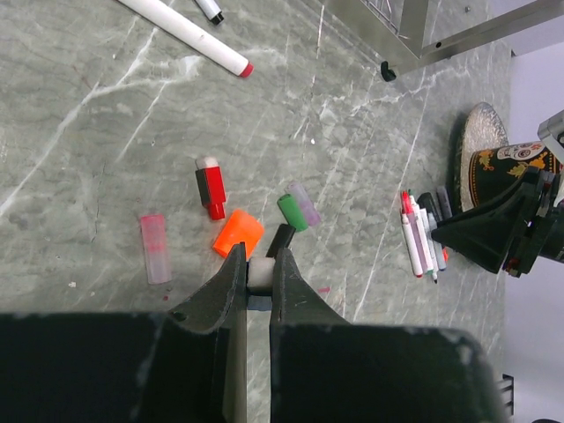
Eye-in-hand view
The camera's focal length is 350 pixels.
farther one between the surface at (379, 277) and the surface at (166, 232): surface at (379, 277)
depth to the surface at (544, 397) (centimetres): 63.9
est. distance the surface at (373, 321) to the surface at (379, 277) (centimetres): 4.6
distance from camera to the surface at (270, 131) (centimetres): 26.7
